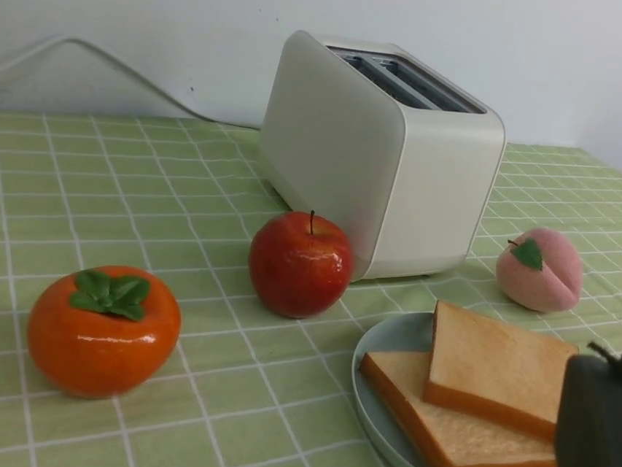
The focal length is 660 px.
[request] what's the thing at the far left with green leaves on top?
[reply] it's an orange persimmon, probably a fake one.
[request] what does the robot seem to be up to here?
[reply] probably handling slices of bread
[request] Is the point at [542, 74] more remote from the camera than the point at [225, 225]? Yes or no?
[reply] Yes
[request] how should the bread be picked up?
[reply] gently, by its edges
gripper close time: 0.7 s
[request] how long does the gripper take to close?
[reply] the gripper takes 0.7 s to close.
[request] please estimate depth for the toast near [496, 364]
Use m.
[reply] 0.478 metres
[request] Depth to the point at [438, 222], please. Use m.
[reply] 0.558 metres
